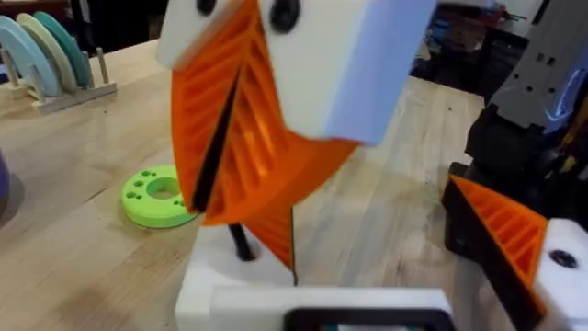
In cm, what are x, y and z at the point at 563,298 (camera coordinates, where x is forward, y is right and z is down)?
(9.8, 8.0, 3.8)

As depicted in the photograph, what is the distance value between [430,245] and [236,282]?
35.6 centimetres

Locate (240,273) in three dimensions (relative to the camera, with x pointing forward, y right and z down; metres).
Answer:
(0.099, -0.015, 0.031)

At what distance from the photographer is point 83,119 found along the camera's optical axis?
1.623ft

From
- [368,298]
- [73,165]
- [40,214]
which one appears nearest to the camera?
[368,298]

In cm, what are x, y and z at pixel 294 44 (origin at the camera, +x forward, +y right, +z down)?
(9.9, 0.1, -3.7)

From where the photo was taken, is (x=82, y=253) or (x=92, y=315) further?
(x=82, y=253)

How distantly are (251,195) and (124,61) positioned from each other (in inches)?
26.77

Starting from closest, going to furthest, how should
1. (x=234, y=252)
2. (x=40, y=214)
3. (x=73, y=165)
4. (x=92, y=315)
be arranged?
1. (x=234, y=252)
2. (x=92, y=315)
3. (x=40, y=214)
4. (x=73, y=165)

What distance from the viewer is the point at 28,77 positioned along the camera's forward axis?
1.583 feet

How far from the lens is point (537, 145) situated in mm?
354

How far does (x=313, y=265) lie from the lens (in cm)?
34.7

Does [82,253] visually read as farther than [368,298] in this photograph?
Yes

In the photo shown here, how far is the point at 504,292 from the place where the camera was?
0.118 m

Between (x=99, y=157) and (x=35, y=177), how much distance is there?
71mm

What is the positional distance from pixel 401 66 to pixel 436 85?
84.5 cm

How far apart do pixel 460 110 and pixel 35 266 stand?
782 mm

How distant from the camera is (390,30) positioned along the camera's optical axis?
9.2 centimetres

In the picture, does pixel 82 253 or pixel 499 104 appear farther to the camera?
pixel 499 104

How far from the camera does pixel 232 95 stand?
13.3 cm

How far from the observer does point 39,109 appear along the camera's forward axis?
47.9cm

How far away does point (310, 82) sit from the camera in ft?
0.315

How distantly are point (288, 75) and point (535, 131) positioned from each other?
351 mm
